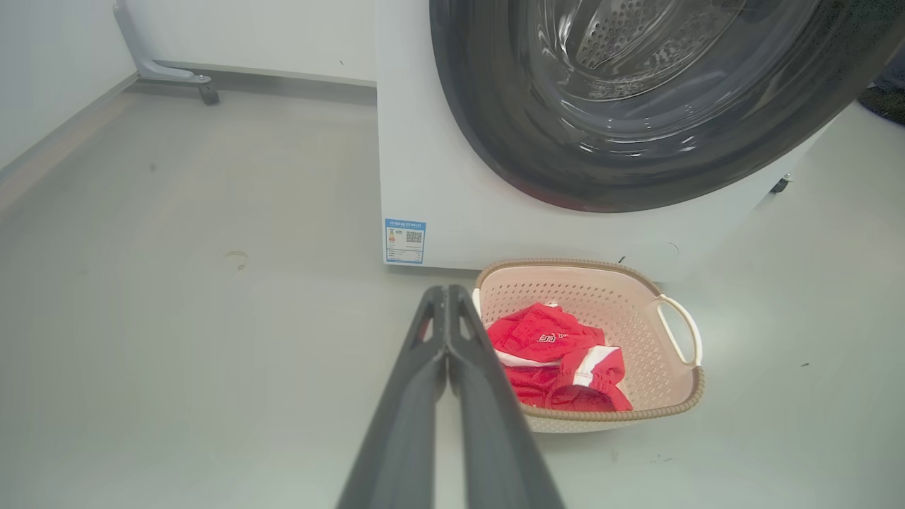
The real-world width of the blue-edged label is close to 6.7 cm.
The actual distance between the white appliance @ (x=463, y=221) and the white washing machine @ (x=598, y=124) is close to 24.1 cm.
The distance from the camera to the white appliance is 57.4 cm.
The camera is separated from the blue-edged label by 59.9 cm.
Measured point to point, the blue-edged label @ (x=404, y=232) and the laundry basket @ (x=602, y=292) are 35.5 cm apart.
